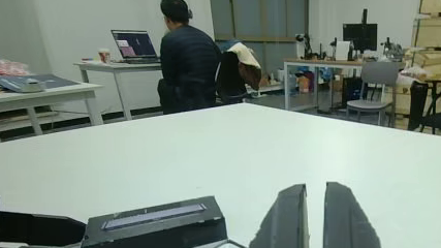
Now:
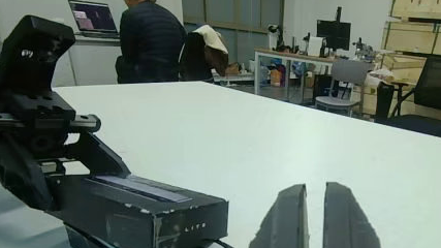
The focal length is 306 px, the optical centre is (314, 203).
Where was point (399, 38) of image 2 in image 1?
[429, 34]
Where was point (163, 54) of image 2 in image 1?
[201, 74]
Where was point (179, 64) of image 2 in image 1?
[215, 83]
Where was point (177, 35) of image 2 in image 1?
[212, 55]
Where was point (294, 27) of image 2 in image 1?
[320, 33]
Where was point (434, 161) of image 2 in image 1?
out of view
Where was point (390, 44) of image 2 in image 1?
[421, 41]
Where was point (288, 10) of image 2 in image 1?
[313, 17]
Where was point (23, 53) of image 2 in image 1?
moved
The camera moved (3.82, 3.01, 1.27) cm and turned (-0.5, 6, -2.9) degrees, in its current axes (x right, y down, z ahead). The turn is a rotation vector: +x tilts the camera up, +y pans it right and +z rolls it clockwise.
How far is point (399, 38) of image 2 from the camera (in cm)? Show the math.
Match in image 1: (429, 34)
Lens distortion: small
Without the rotation = (429, 34) rotated by (0.5, -6, 2.9) degrees = (402, 41)
Parallax in x = 402 - 399 = 3 px, too small to triangulate
Estimated depth ≈ 304.3 cm
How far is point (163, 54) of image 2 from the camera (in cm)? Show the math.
Match in image 1: (201, 74)
Lens distortion: small
Without the rotation = (201, 74) rotated by (0.5, -6, 2.9) degrees = (170, 58)
Parallax in x = 170 - 163 = 7 px, too small to triangulate
Estimated depth ≈ 213.7 cm
